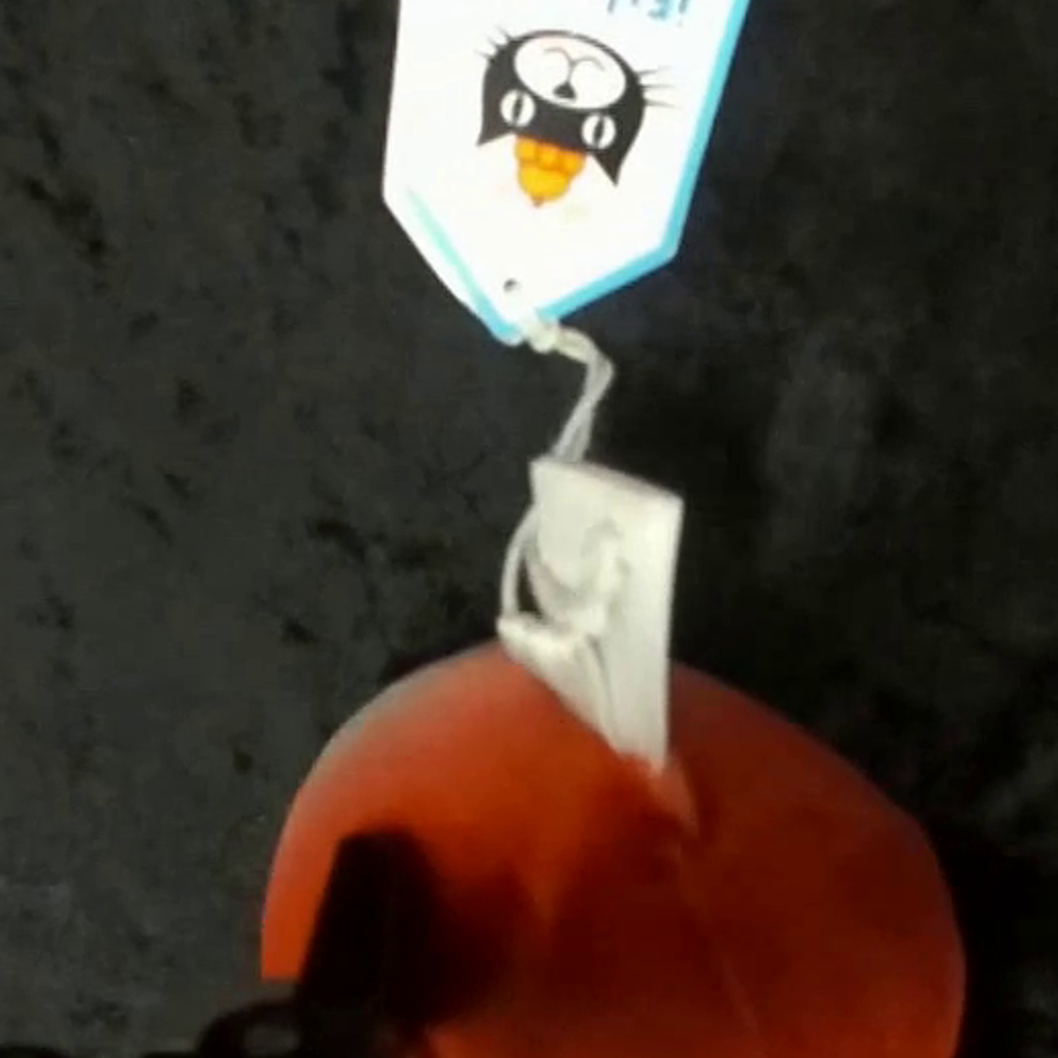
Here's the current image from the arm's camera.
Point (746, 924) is 6.1 centimetres above the table.
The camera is 18.4 centimetres above the table.
